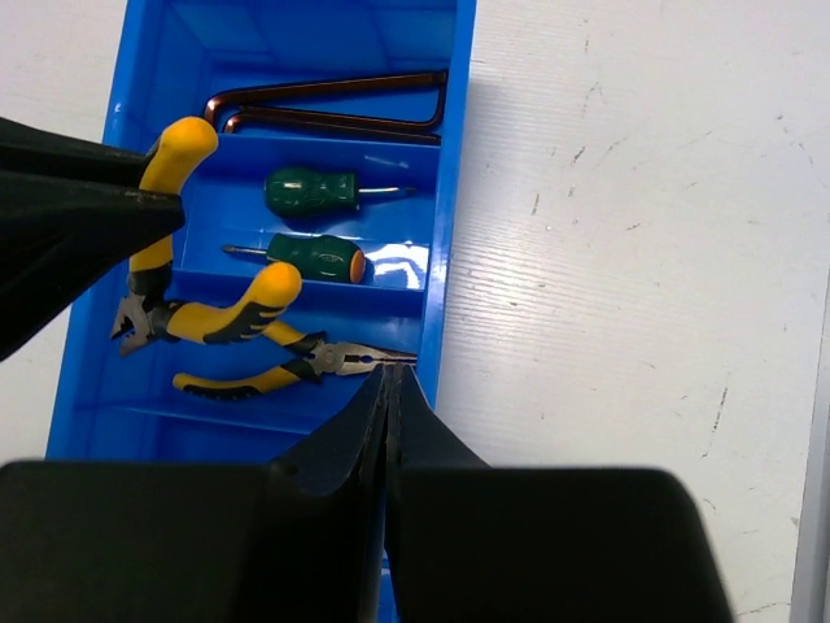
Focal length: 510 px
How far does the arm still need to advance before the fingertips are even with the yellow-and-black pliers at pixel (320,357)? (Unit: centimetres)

~10.3 cm.

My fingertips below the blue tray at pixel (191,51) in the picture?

Yes.

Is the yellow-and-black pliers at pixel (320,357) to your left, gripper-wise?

Yes.

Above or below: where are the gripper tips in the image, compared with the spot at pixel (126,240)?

Below.

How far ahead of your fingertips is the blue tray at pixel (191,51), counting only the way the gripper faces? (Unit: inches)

~10.5 in.

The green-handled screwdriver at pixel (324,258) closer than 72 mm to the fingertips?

No.

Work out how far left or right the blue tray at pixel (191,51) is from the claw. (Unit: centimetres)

Left 14.4 cm.

